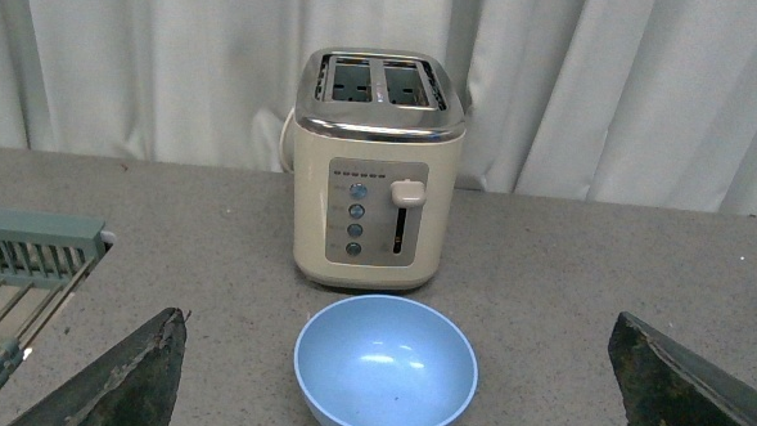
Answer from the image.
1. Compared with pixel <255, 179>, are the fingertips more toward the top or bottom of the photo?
bottom
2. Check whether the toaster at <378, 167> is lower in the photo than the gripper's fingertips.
no
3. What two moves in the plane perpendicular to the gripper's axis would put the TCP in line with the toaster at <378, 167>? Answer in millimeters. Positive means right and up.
18, -101
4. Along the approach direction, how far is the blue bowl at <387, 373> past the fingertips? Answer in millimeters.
236
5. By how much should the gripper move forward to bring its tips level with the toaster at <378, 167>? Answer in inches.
12.6
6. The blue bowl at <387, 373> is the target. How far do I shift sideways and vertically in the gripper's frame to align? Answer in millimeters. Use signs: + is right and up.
26, -252
